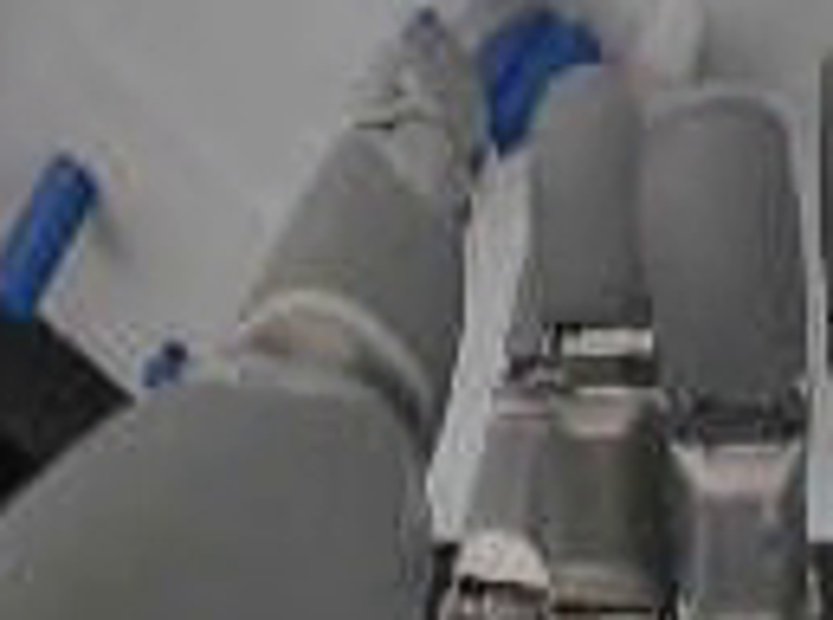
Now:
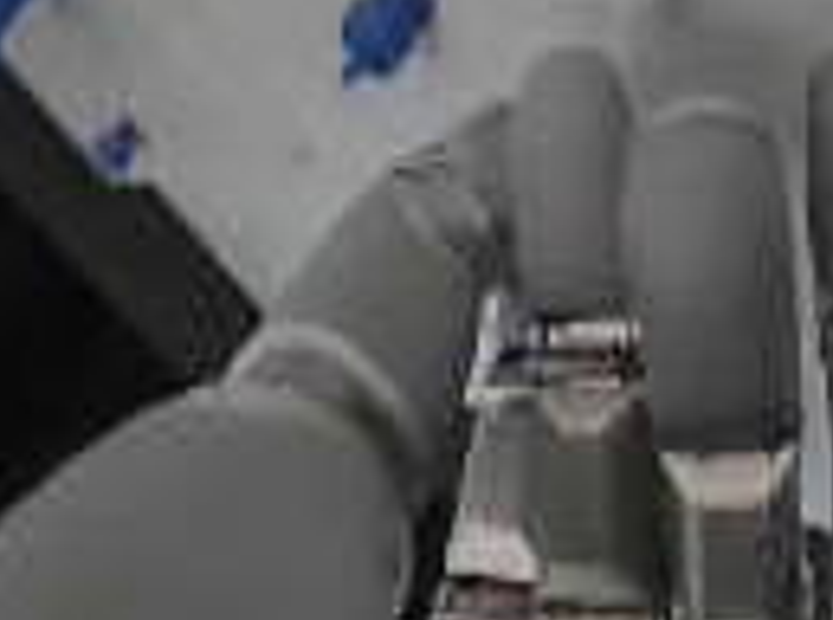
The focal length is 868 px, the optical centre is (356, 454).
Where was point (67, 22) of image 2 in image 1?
[110, 258]
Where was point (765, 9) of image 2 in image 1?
[784, 47]
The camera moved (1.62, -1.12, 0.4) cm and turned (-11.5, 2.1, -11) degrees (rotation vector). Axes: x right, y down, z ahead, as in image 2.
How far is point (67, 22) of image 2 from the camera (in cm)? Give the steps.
In image 1: (110, 258)
Lens distortion: too large to triangulate
Depth by eye ≈ 24.7 cm
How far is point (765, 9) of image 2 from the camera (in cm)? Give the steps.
In image 1: (784, 47)
Lens distortion: too large to triangulate
Depth by eye ≈ 10.9 cm
